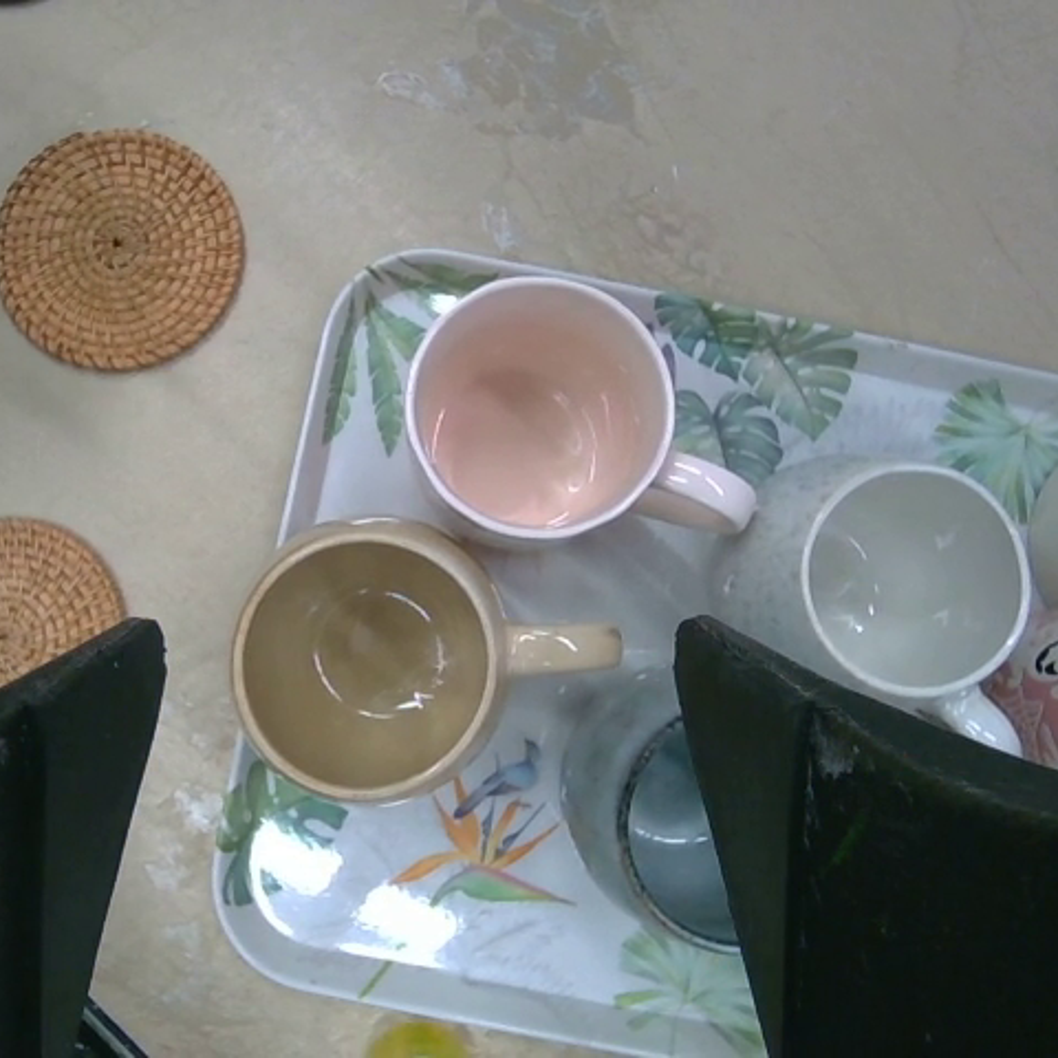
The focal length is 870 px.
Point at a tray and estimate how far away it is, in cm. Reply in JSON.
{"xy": [477, 920], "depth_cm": 35.7}
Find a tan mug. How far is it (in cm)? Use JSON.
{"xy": [378, 651], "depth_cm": 35.2}
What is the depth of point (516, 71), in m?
0.387
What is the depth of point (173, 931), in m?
0.359
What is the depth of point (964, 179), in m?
0.390
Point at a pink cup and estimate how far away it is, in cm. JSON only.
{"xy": [538, 391], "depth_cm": 36.0}
